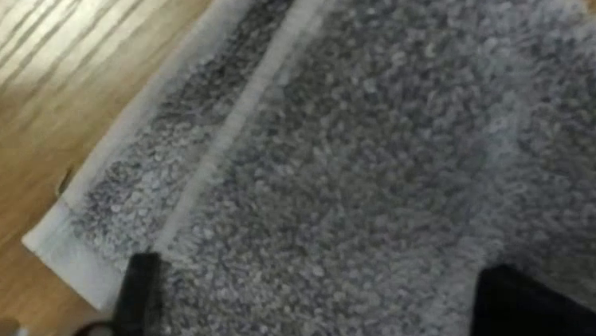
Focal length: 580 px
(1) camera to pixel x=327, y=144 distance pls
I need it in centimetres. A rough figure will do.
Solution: About 15 centimeters
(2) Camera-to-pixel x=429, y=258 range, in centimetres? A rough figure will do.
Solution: About 15 centimeters
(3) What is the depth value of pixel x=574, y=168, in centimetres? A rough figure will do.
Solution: About 15 centimeters
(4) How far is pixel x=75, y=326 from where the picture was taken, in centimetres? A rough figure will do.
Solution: About 16 centimeters
